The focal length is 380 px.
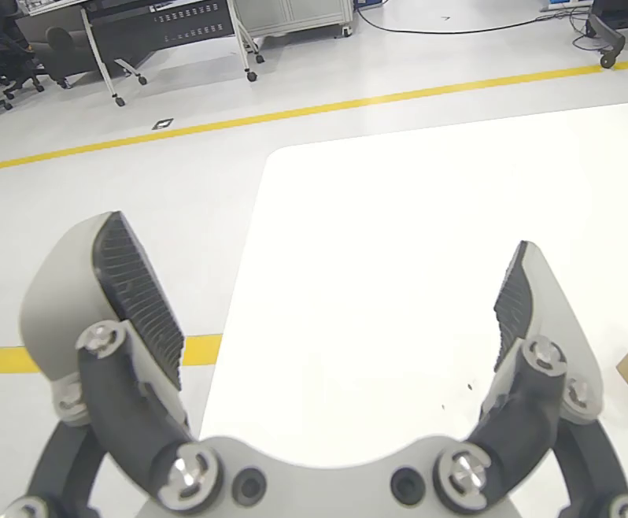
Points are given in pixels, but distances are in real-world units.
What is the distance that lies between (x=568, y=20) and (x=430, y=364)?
2.981 metres

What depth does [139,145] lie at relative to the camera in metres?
2.171

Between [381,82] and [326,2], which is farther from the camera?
[326,2]

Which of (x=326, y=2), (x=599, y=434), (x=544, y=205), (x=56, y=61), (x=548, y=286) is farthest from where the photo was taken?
(x=56, y=61)

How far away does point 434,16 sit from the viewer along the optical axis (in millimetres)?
2748

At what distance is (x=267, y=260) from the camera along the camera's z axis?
1.312ft

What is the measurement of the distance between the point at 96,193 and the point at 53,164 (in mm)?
606

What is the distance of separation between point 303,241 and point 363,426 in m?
0.196

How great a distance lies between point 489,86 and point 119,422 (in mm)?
2235

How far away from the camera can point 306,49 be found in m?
2.733

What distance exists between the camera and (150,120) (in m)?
2.426

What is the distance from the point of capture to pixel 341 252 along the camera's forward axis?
0.387m

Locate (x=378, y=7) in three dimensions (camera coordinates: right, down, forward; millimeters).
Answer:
(577, -2258, 3147)

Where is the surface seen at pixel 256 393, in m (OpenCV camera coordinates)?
(-0.045, 0.107, 0.312)

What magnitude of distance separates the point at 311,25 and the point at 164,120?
142.2cm

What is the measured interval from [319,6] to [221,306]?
2.603 metres

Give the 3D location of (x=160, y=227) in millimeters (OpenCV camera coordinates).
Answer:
(-654, -137, 1637)

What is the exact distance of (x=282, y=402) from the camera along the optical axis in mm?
304

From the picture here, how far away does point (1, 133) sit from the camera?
9.470ft

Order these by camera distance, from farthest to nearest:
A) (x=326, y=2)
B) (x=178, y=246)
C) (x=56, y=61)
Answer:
1. (x=56, y=61)
2. (x=326, y=2)
3. (x=178, y=246)

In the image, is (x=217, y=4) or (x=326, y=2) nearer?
(x=217, y=4)

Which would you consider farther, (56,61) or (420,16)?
(56,61)

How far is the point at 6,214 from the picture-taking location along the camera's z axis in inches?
78.77
